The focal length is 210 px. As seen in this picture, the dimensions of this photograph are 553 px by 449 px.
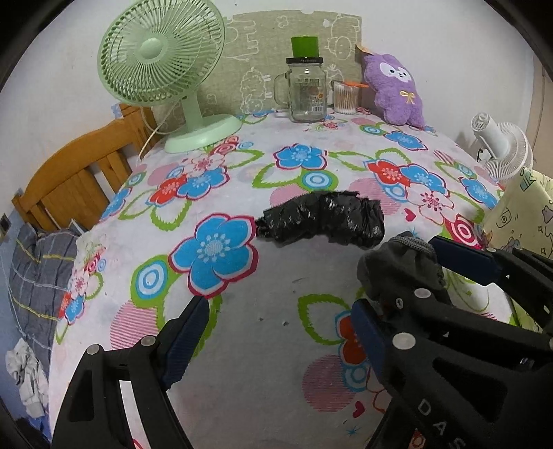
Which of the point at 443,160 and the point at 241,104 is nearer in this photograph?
the point at 443,160

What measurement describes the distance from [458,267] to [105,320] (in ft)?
0.928

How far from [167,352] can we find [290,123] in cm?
42.8

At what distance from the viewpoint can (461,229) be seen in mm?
167

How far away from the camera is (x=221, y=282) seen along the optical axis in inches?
6.31

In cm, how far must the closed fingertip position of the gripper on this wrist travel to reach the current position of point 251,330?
3.1

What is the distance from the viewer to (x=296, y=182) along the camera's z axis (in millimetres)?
236

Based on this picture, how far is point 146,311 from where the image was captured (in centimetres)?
14.6

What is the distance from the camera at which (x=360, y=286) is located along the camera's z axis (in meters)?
0.146

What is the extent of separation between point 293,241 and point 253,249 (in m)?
0.034

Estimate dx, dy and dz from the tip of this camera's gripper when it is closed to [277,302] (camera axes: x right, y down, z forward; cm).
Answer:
(-0.1, 0.8, 1.5)

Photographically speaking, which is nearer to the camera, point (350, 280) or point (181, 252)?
point (350, 280)

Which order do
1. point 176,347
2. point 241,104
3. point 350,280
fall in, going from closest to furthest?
1. point 176,347
2. point 350,280
3. point 241,104

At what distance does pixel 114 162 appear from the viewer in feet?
1.498

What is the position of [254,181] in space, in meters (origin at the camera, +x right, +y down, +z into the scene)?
(-0.029, -0.072, 0.247)

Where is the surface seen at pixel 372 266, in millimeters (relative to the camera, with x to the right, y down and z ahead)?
(52, 14, 110)

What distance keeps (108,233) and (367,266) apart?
11.78 inches

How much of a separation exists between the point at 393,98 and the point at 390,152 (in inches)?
7.91

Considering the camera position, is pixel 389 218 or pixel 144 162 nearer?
pixel 389 218

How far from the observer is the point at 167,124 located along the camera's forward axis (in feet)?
1.472

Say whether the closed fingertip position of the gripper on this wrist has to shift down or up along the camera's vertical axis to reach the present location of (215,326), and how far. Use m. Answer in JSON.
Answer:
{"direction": "down", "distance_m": 0.025}

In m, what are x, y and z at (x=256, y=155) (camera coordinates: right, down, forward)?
(-0.033, -0.127, 0.294)

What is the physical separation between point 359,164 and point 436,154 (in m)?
0.181

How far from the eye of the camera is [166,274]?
0.169 m

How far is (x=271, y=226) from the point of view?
16.1 centimetres

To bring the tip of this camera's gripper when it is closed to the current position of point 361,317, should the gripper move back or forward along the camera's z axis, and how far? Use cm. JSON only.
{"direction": "back", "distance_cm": 3.6}

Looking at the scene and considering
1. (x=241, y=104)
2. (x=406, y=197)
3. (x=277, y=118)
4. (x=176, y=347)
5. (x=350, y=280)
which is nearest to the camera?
(x=176, y=347)
